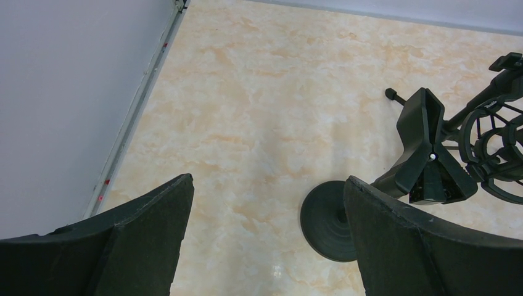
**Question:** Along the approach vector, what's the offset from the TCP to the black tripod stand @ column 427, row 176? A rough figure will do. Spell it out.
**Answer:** Thirteen millimetres

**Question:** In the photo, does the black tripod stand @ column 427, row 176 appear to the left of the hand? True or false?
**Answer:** False

